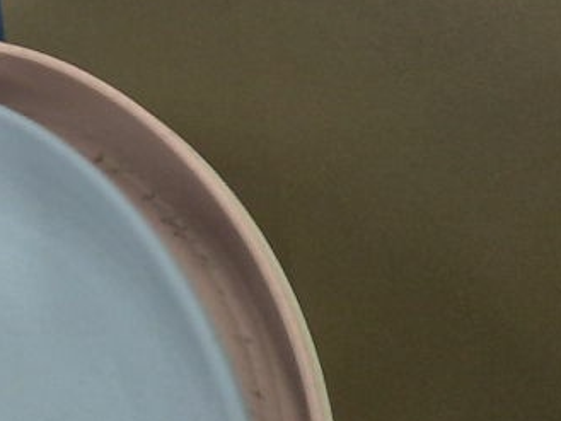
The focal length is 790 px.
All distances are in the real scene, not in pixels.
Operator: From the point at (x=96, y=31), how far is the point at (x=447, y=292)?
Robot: 13.1 centimetres.
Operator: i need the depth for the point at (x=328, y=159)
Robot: 22.3 centimetres.
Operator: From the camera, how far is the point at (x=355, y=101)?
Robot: 22.2 centimetres.
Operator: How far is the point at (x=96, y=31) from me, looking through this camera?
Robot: 24.2 centimetres.
